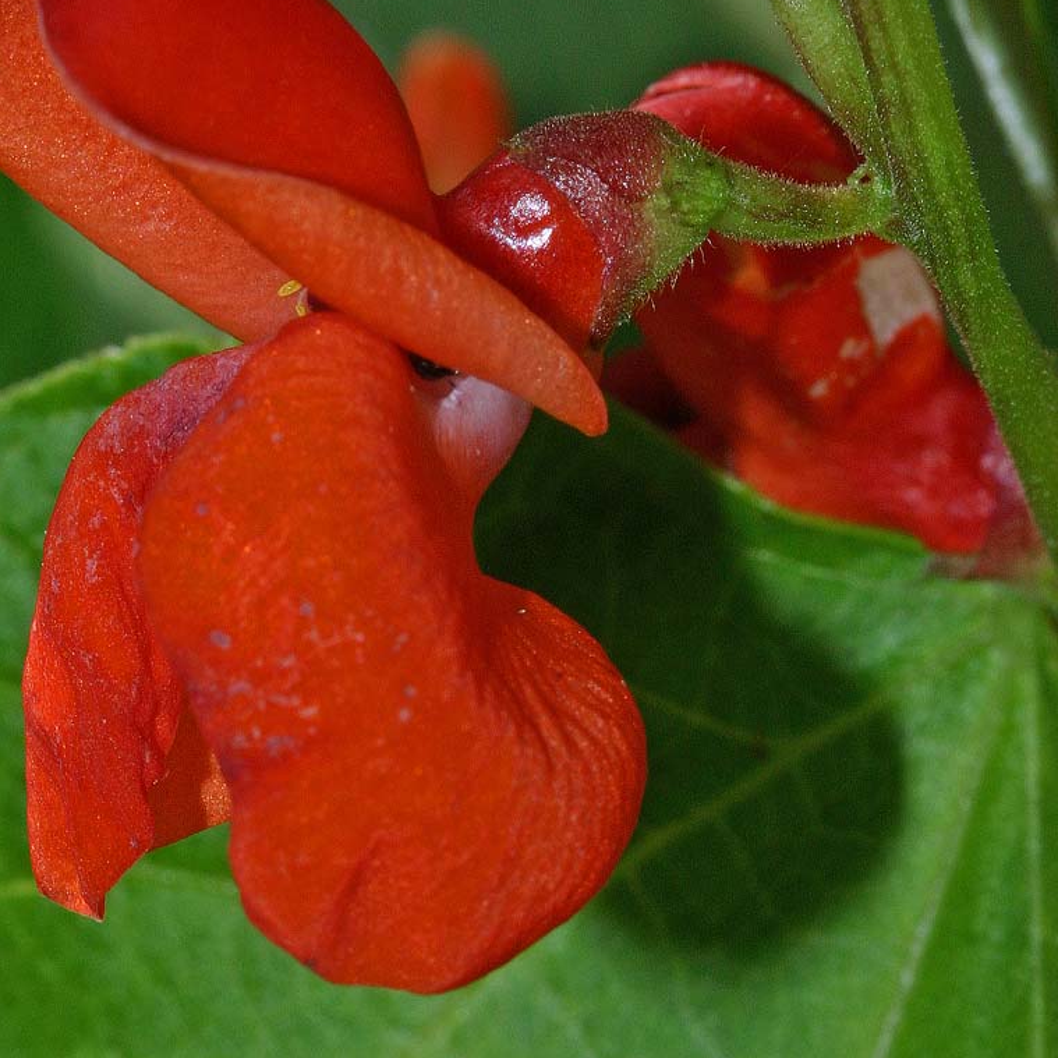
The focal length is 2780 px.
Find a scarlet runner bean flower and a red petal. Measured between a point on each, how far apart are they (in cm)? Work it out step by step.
Scarlet runner bean flower: at (296, 463), depth: about 6.2 cm
Red petal: at (379, 678), depth: about 6.1 cm
Offset in the image plane: about 0.5 cm
Depth offset = 6.2 - 6.1 = 0.1 cm
Straight-line distance = sqrt(offset in the image plane^2 + depth offset^2) = sqrt(0.5^2 + 0.1^2) = 0.5 cm
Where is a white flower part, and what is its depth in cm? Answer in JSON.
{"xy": [473, 427], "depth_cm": 7.0}
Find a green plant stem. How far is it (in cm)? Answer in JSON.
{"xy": [828, 53], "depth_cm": 7.0}
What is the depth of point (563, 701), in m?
0.066
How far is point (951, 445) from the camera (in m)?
0.089
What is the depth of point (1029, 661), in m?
0.092
